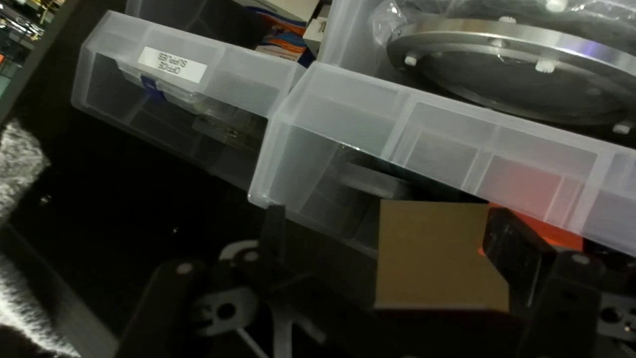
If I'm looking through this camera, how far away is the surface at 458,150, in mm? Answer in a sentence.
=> In this image, the depth of the surface at 458,150 is roughly 206 mm.
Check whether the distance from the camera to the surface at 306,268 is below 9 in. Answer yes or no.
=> no
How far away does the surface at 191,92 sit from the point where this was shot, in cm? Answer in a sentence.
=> From where the picture was taken, the surface at 191,92 is about 31.4 cm away.
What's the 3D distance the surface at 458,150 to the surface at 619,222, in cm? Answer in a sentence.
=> The distance from the surface at 458,150 to the surface at 619,222 is 8.0 cm.
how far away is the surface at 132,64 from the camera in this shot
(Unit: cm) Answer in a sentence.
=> From where the picture was taken, the surface at 132,64 is about 35.0 cm away.
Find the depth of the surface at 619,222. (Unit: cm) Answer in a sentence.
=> The camera sees the surface at 619,222 at a depth of 17.0 cm.
